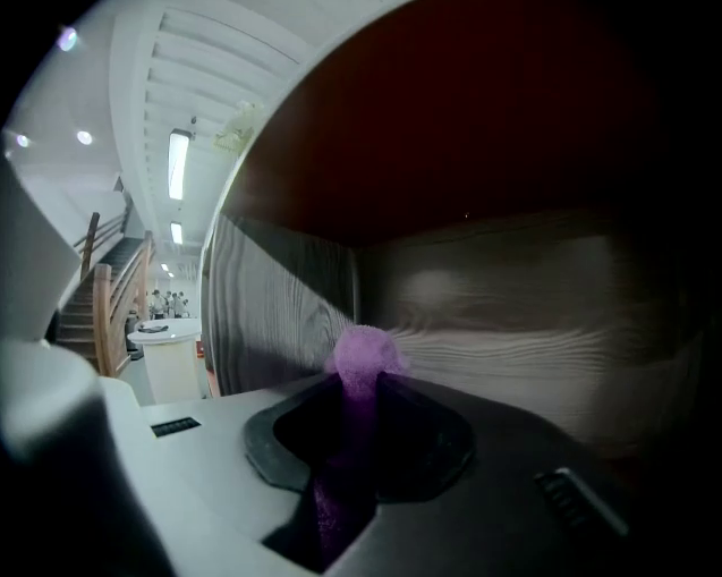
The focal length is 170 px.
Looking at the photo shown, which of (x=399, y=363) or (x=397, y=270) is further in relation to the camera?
(x=397, y=270)

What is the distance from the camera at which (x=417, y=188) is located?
0.283 ft

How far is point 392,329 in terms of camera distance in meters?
0.166

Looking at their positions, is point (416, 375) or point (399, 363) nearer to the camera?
point (399, 363)

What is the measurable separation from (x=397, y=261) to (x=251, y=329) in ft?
0.452

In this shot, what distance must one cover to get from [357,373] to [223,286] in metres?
0.100

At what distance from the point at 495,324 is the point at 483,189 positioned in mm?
94

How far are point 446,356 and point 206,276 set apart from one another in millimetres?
429

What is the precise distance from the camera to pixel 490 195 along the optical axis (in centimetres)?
8.4

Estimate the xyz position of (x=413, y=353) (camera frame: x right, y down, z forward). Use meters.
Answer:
(0.048, 0.060, 0.150)

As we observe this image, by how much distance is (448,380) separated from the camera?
0.416 ft

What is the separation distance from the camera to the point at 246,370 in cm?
9.6

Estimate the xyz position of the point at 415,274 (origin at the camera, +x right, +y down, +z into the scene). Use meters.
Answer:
(0.050, -0.012, 0.153)

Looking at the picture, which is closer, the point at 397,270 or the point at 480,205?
the point at 480,205

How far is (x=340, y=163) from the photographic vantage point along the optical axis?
0.219 ft

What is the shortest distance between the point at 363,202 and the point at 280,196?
0.050m

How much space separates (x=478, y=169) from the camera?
0.064m

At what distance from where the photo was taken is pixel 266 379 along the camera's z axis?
0.106m

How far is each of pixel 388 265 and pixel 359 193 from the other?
9.2cm

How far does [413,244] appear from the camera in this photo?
15.5 centimetres

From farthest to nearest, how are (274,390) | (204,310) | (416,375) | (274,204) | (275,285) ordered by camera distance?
(204,310) > (416,375) > (275,285) > (274,204) > (274,390)

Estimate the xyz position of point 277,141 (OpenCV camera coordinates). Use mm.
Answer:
(-32, -56, 49)

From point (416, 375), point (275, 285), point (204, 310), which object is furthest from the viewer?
point (204, 310)
